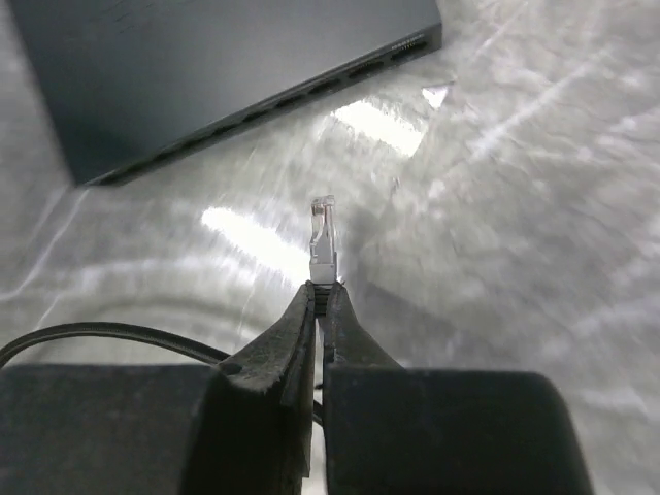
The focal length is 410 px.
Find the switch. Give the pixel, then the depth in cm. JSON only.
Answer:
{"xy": [205, 72], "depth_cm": 14.7}

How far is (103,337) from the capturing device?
208 millimetres

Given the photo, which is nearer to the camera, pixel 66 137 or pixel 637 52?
pixel 637 52

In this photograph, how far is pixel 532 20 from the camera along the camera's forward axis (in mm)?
142

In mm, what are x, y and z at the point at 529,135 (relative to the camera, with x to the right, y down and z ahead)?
(70, -40, 148)

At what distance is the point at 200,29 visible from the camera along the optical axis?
0.145 metres

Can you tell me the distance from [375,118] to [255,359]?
112 millimetres

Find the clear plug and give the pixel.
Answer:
[323,240]

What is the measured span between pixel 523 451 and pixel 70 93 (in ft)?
0.643

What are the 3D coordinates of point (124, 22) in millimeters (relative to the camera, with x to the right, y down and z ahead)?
(-81, -84, 152)

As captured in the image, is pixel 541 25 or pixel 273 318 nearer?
pixel 541 25

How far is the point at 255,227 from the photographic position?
179 mm

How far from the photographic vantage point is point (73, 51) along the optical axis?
15.9cm

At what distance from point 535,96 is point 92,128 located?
172 millimetres

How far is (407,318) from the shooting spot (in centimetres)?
16.8

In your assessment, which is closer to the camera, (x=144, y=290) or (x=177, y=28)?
(x=177, y=28)

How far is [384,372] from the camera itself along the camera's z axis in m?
0.034

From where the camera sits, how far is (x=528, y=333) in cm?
15.8

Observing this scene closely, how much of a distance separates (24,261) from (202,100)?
0.148m
